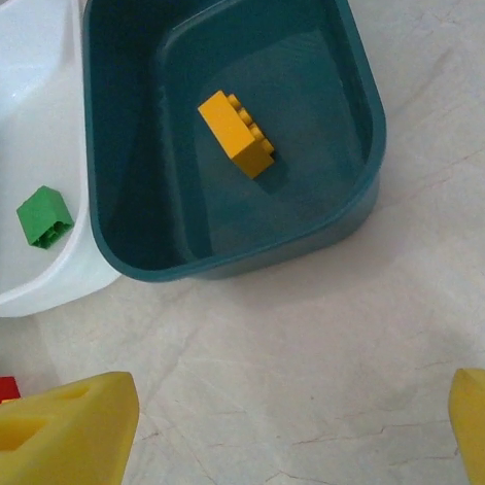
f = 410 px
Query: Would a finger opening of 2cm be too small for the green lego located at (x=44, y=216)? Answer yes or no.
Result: yes
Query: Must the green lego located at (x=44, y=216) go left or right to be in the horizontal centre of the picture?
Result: right
